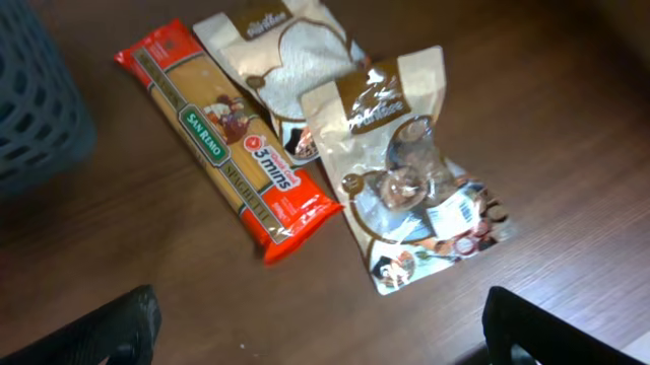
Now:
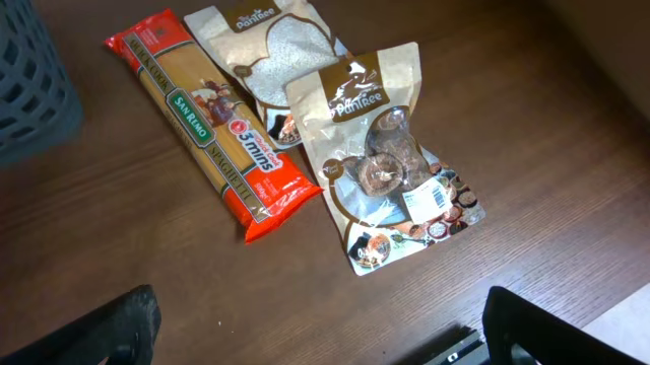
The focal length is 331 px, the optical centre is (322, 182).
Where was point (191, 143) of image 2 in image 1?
[205, 162]
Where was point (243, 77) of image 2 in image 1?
[256, 89]
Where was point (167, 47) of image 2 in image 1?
[177, 60]
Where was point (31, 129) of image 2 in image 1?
[46, 154]
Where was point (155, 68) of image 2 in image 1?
[166, 84]
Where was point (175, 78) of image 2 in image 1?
[186, 94]
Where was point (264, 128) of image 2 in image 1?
[280, 142]
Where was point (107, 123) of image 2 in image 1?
[120, 141]
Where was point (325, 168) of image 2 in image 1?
[345, 183]
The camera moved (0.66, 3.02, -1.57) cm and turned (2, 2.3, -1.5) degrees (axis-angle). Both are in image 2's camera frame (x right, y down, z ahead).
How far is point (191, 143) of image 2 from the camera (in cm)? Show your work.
Match in image 1: (205, 162)
Lens distortion: small
With the camera's turn undone = (205, 162) rotated by (-2, -2.3, 1.5) degrees = (190, 170)
Parallax in y = 170 - 143 = 27 px
Pixels from centre = 170 - 182 = -12 px
Depth = (focal length * move down - pixels from centre * move ahead) / parallax = (331 * 3.02 - (-12) * (-1.57)) / 27 = (999.62 - 18.84) / 27 = 980.78 / 27 = 36.3 cm
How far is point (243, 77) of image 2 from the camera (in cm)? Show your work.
Match in image 1: (256, 89)
Lens distortion: small
With the camera's turn undone = (256, 89) rotated by (-2, -2.3, 1.5) degrees = (245, 99)
Parallax in y = 99 - 77 = 22 px
Pixels from centre = 99 - 182 = -83 px
Depth = (focal length * move down - pixels from centre * move ahead) / parallax = (331 * 3.02 - (-83) * (-1.57)) / 22 = (999.62 - 130.31) / 22 = 869.31 / 22 = 39.5 cm
